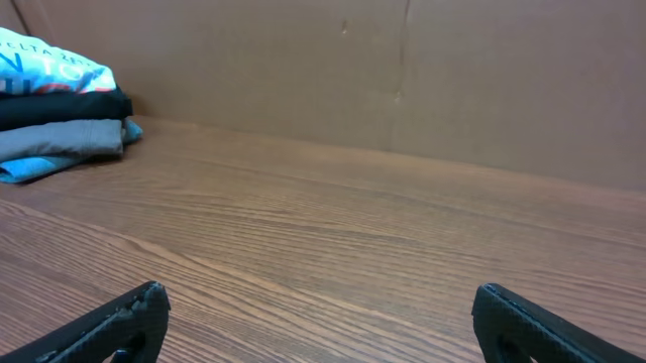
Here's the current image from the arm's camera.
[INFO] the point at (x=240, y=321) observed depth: 296mm
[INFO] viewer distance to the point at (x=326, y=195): 492mm
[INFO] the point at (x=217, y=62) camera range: 669mm
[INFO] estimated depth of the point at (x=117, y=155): 605mm
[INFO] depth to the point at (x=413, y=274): 348mm
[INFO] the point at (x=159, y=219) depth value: 433mm
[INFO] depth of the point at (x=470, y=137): 568mm
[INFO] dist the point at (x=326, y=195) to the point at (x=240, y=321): 237mm
